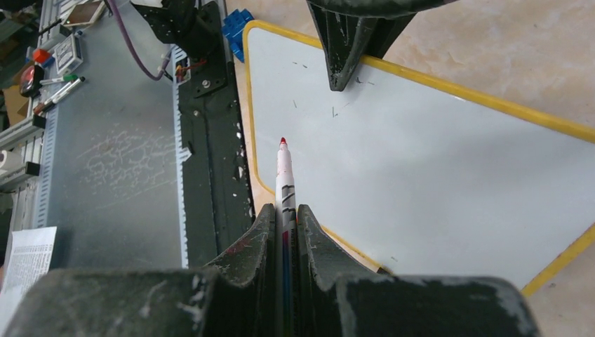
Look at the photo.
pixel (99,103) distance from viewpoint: 64cm
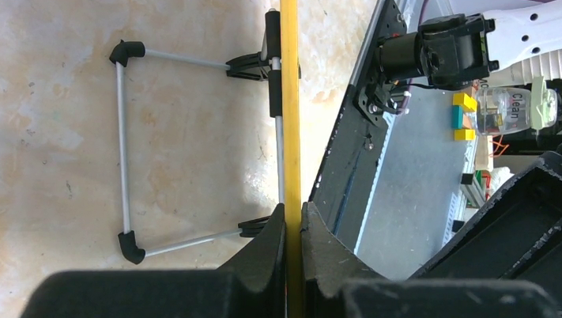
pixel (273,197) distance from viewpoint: 36cm
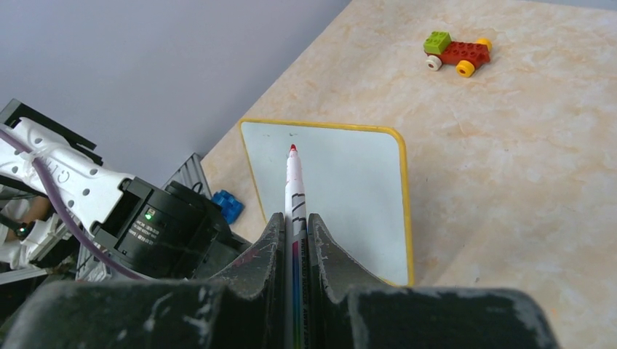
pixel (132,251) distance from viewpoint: 26cm
